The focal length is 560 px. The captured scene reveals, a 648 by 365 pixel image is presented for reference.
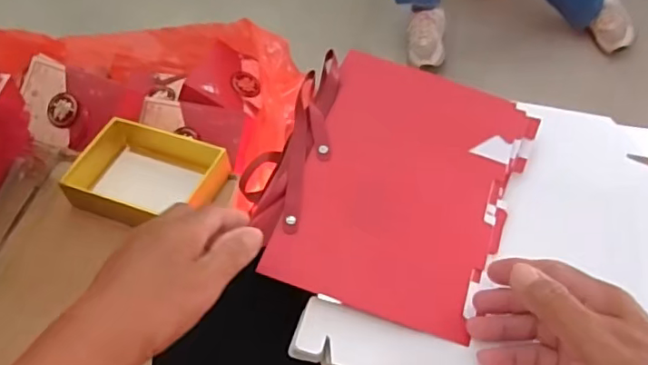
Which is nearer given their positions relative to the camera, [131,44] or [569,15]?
[131,44]

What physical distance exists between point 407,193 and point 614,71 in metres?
1.141

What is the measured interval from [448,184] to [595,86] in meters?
1.070

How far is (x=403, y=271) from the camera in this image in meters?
0.440

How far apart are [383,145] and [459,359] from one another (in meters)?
0.193

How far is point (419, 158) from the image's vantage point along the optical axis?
0.496 meters

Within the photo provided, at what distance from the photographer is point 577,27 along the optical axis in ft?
4.696

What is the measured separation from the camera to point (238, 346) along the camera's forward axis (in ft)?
1.605

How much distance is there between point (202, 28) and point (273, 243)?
659 millimetres

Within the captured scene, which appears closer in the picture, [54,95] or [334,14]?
[54,95]

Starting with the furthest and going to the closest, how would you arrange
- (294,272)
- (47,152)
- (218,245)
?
(47,152), (294,272), (218,245)

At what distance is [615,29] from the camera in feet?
4.516

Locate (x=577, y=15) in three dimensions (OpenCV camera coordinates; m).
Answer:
(0.629, -0.413, 1.390)

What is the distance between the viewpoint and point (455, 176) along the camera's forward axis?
0.485 m

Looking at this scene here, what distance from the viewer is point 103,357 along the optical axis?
11.42 inches

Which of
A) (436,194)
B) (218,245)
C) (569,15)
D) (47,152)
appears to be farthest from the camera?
(569,15)

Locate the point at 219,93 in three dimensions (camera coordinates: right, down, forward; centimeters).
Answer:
(-17.4, -14.9, 93.1)

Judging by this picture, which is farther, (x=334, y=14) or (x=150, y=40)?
(x=334, y=14)

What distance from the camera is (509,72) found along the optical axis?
1394 mm

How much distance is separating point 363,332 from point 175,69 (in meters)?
0.788

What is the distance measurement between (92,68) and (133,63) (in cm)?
7.7

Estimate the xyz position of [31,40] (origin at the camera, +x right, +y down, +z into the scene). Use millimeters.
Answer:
(-509, -247, 974)

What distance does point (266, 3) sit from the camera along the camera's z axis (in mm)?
1431
